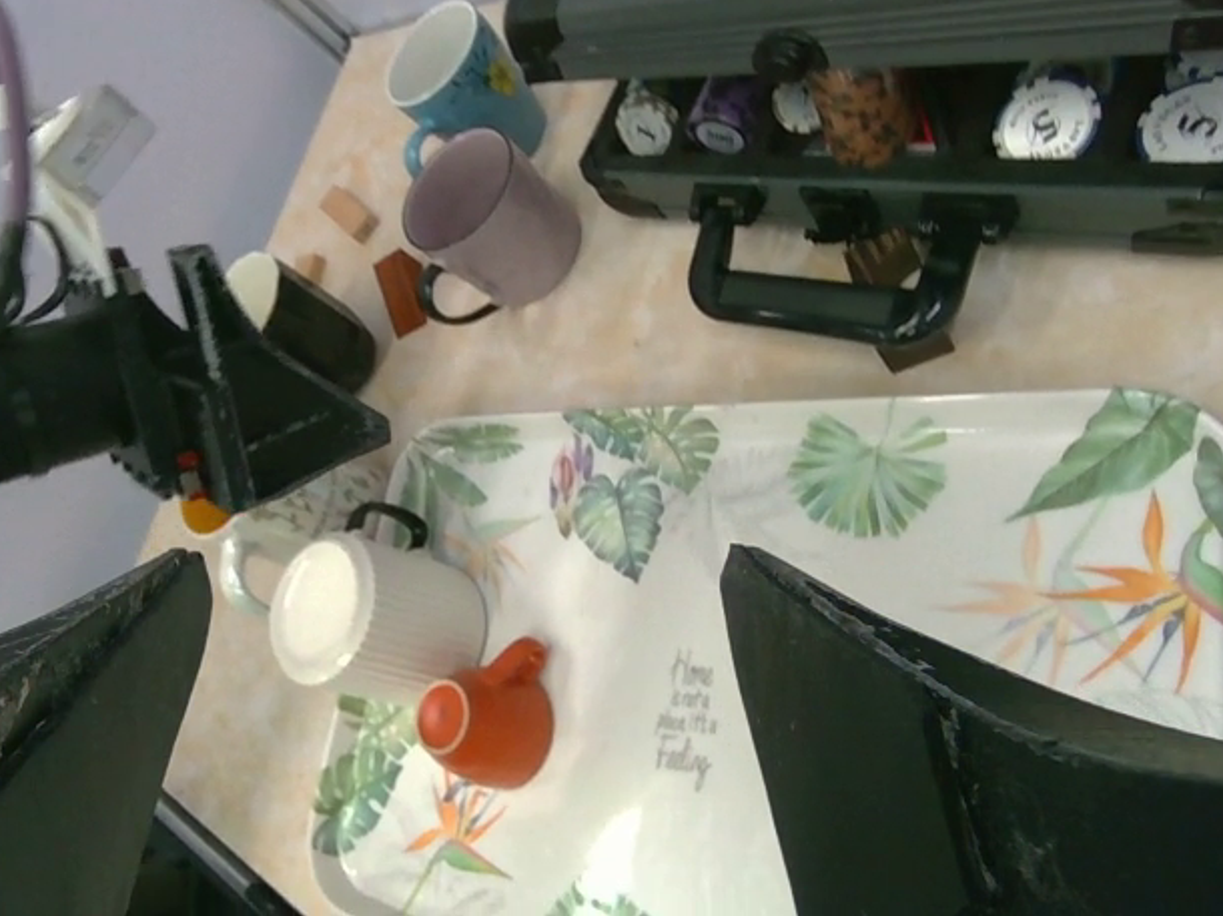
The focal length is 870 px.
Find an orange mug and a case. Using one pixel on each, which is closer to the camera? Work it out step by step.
Orange mug: pixel (484, 712), depth ≈ 43.7 cm
Case: pixel (666, 21), depth ≈ 38.6 cm
Depths: 38.6 < 43.7
Answer: case
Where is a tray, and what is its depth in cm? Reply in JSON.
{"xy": [1033, 522], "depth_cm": 36.1}
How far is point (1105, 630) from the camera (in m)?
0.33
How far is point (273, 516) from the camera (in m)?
0.53
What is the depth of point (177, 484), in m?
0.34
